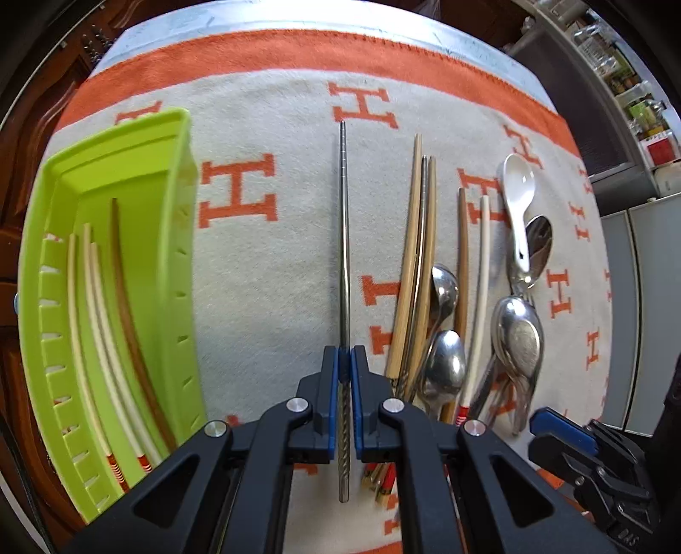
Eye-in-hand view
Could you check if the surface at (x=449, y=226) is closer to the camera than 10 centimetres?
No
For this image, determine the depth of the surface at (x=447, y=273). Spell it out.
Fifteen centimetres
Find out if the surface at (x=436, y=293) is farther than 30 centimetres from the camera
No
the surface at (x=418, y=363) or the surface at (x=546, y=207) nearer to camera
The surface at (x=418, y=363)
